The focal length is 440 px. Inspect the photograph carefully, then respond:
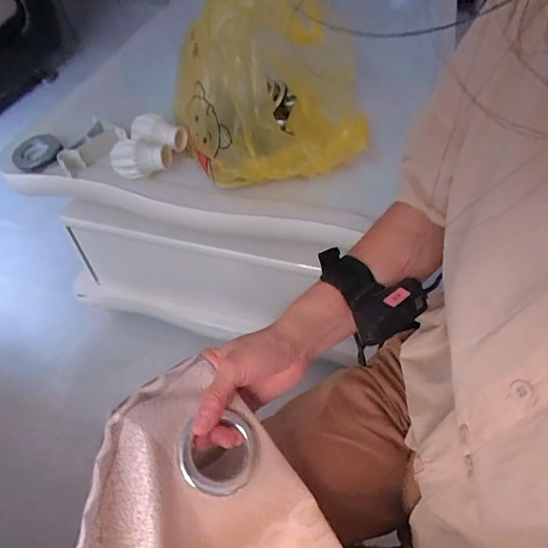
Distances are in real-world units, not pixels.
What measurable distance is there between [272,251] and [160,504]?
17.52 inches

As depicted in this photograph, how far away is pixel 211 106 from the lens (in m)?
0.559

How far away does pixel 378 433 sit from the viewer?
0.407 m

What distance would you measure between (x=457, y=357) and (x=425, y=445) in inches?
4.96

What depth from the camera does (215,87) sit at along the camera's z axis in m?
0.552

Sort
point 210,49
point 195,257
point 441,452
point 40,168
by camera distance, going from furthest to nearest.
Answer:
1. point 195,257
2. point 40,168
3. point 210,49
4. point 441,452

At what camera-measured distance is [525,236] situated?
231 mm

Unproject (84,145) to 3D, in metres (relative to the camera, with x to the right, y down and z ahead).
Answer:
(-0.289, -0.196, 0.671)

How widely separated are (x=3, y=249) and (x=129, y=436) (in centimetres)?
108.2

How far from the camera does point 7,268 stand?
1172 mm

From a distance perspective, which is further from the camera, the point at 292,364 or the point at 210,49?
the point at 210,49

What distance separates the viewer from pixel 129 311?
3.191ft

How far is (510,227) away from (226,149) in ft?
1.345

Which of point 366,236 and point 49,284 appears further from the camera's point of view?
point 49,284

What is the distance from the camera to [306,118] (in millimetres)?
654

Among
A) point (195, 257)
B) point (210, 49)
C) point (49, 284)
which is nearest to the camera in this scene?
point (210, 49)

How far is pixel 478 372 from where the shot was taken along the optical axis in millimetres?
246

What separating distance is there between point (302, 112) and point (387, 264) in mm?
361

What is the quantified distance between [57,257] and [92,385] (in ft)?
1.099

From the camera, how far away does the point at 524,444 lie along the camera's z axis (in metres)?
0.231

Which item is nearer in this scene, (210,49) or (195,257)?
(210,49)

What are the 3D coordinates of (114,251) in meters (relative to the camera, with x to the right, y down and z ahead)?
(-0.308, -0.044, 0.848)

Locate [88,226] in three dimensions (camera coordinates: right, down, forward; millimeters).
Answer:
(-339, -88, 801)
